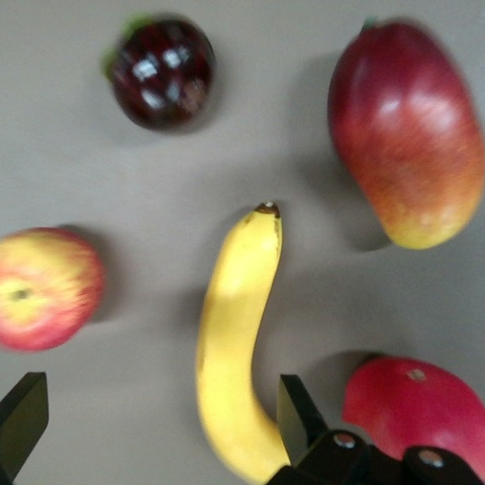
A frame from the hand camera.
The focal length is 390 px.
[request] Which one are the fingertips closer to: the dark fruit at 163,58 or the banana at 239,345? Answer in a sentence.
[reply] The answer is the banana.
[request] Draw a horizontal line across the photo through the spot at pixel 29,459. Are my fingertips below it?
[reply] No.
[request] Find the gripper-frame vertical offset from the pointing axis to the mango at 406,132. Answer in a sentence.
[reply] The up/down move of the end effector in its own frame that lines it up with the mango at 406,132 is 11.5 centimeters up.
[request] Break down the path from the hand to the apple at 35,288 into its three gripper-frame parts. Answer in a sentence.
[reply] You'd move 7.2 centimeters to the left, 3.5 centimeters up and 5.2 centimeters forward.
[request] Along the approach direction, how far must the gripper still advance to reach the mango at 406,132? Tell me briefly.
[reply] 3.5 centimeters ahead.
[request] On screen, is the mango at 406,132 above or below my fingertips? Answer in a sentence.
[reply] The mango at 406,132 appears above the fingertips in the photo.
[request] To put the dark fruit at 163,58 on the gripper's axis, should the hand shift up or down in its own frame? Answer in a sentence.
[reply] For pointing at the dark fruit at 163,58, the required vertical shift in gripper coordinates is up.
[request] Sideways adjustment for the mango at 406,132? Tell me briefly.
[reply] 11.7 centimeters to the right, more or less.
